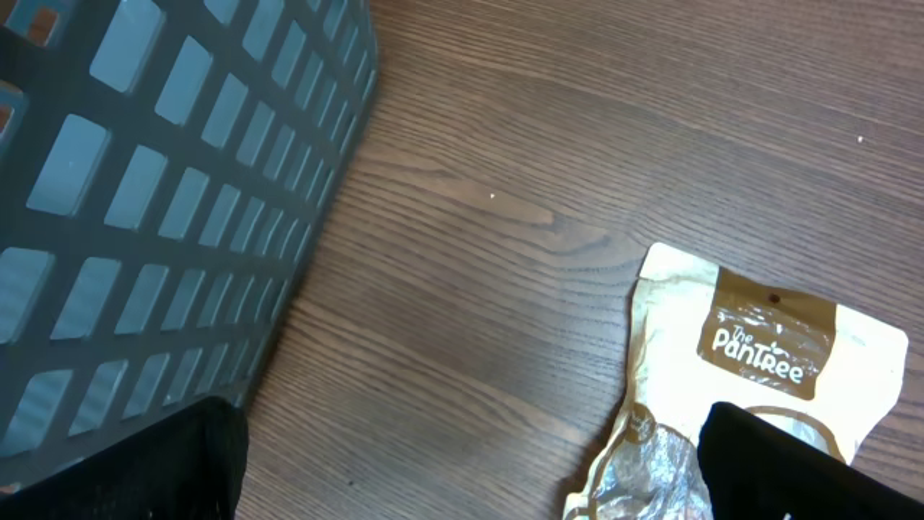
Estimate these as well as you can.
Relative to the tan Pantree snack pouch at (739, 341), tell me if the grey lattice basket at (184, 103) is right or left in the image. left
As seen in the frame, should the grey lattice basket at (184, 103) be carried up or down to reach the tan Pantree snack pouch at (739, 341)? down
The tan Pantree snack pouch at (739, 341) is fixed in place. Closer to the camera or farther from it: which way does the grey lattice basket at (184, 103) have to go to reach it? farther
